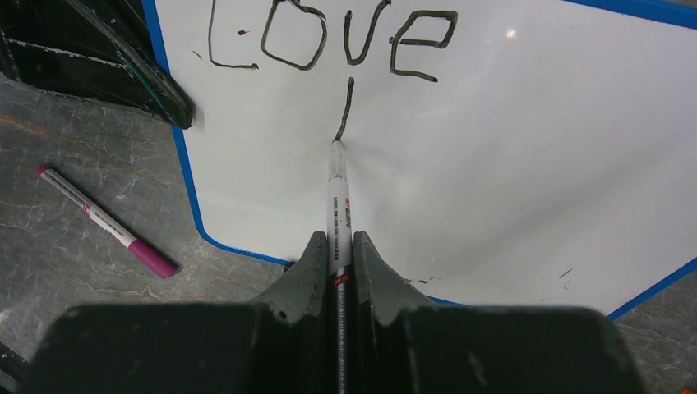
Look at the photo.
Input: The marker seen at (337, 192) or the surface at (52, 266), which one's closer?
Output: The marker seen at (337, 192) is the nearer one.
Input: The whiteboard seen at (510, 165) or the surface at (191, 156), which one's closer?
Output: The whiteboard seen at (510, 165) is the nearer one.
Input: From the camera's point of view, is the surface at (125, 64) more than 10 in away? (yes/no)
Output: No.
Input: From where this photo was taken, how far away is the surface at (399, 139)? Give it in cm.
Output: Roughly 17.3 cm.
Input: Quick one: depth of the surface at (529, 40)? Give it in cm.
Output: The surface at (529, 40) sits about 13.0 cm away.
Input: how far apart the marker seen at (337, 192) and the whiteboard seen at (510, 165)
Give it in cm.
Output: They're about 8.9 cm apart.
